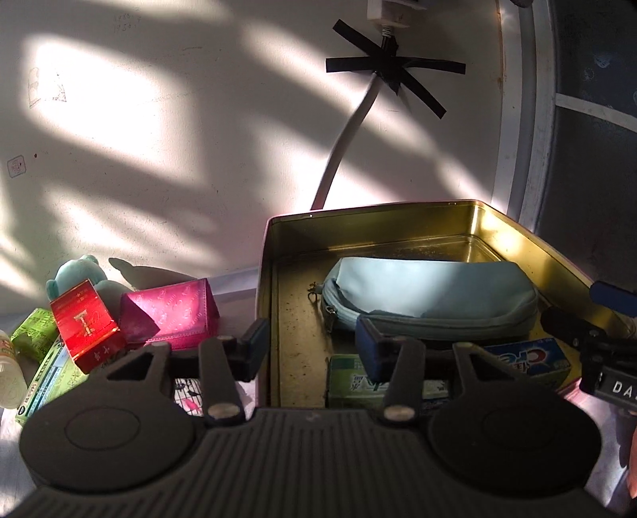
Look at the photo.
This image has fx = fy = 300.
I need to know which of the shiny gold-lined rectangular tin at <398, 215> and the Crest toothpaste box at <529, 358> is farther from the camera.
shiny gold-lined rectangular tin
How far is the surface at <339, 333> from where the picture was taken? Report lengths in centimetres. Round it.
27
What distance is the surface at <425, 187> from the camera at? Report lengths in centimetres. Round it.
44
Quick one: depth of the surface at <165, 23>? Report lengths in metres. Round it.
0.22
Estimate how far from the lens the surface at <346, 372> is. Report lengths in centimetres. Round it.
19
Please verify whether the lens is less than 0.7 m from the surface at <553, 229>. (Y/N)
Y
